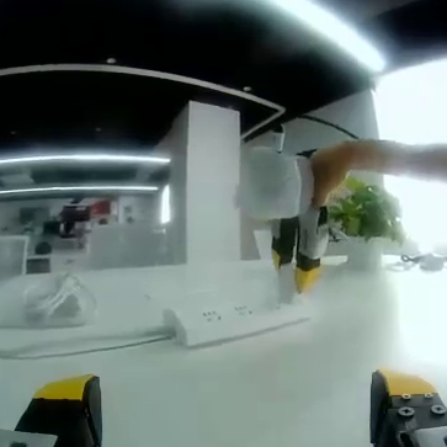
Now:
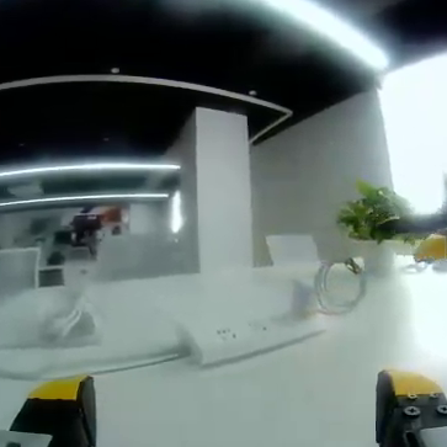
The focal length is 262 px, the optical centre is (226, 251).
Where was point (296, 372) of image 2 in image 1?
[282, 355]
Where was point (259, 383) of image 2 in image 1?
[244, 365]
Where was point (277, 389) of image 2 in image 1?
[263, 371]
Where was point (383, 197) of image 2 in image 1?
[373, 194]
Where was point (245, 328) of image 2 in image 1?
[231, 312]
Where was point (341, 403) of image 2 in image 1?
[329, 385]
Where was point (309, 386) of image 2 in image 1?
[296, 368]
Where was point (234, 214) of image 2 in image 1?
[223, 209]
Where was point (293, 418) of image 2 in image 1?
[280, 398]
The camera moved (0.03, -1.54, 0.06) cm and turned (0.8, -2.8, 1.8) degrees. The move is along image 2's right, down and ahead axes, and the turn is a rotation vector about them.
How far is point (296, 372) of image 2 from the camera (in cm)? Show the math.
In image 1: (282, 355)
Lens distortion: too large to triangulate
Depth ≈ 22.3 cm
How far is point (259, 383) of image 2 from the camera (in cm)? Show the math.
In image 1: (244, 365)
Lens distortion: too large to triangulate
Depth ≈ 20.8 cm
